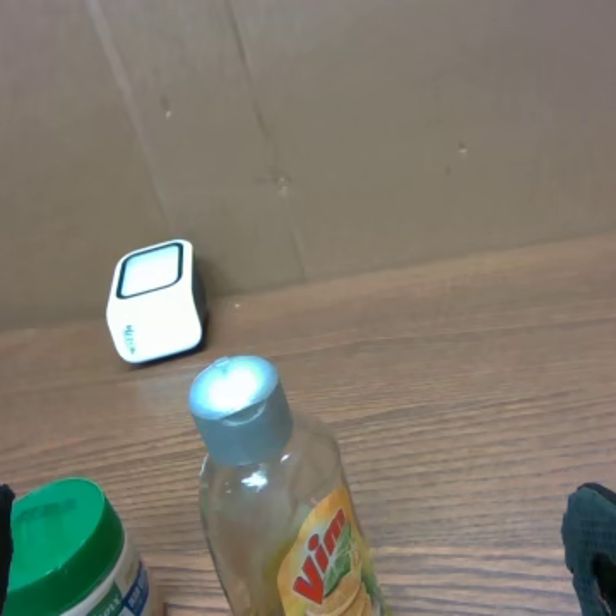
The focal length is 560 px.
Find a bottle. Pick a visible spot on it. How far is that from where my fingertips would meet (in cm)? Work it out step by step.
Where the fingertips would meet: pixel (298, 509), depth ~ 9.5 cm
Bottle: pixel (291, 555), depth ~ 18.9 cm
Forward = object depth - fingertip depth = 18.9 - 9.5 = 9.4 cm
Right of the fingertips ~ -0.3 cm
Down from the fingertips ~ 5.0 cm
Straight-line distance = sqrt(forward**2 + right**2 + down**2) = sqrt(9.4**2 + (-0.3)**2 + 5.0**2) = 10.7 cm
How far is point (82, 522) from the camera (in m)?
0.243
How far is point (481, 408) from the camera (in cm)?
38.2
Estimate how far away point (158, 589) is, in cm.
30.8
